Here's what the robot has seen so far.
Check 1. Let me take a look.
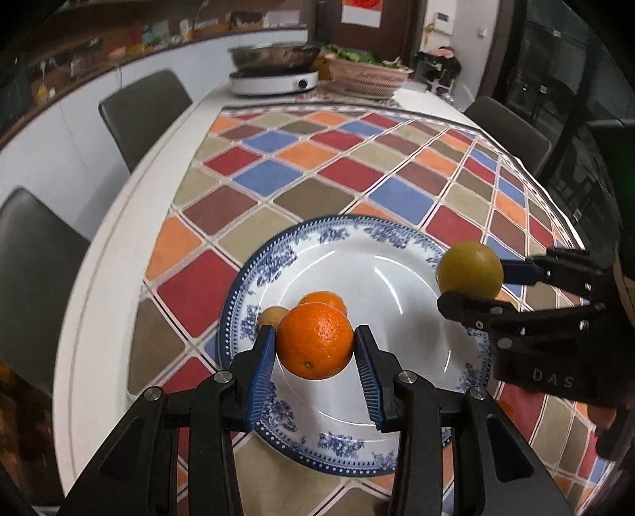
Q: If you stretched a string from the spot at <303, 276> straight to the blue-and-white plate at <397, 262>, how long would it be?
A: About 86 millimetres
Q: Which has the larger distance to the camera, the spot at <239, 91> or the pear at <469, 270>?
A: The spot at <239, 91>
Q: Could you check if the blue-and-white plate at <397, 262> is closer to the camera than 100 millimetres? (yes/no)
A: No
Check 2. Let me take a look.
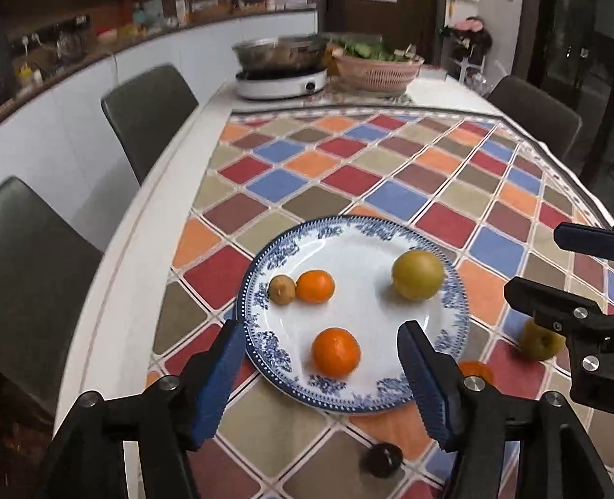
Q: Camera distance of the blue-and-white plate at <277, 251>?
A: About 310 millimetres
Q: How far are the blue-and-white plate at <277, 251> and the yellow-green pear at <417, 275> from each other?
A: About 145 millimetres
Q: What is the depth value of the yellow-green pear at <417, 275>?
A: About 243 millimetres
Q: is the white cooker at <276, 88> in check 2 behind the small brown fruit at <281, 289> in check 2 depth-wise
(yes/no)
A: Yes
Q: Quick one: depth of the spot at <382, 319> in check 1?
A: About 183 millimetres
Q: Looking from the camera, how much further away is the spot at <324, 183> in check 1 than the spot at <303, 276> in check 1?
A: About 81 millimetres
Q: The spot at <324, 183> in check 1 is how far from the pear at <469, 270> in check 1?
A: About 203 millimetres
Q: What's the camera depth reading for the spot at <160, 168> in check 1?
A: About 304 millimetres
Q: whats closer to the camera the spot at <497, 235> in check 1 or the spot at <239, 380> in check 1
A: The spot at <239, 380> in check 1
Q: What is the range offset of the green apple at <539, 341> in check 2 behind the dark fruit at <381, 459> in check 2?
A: About 33 millimetres
